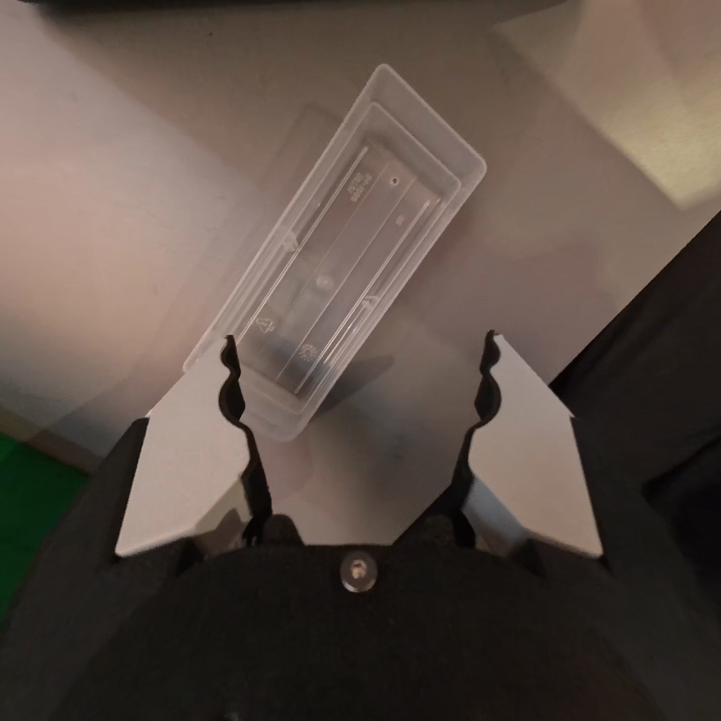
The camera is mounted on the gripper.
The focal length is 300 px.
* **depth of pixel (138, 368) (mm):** 156
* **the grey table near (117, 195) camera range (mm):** 140
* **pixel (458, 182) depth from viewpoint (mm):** 161
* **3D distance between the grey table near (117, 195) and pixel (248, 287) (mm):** 69
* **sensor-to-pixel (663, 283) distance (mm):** 202
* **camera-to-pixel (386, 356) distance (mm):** 175
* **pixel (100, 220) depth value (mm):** 141
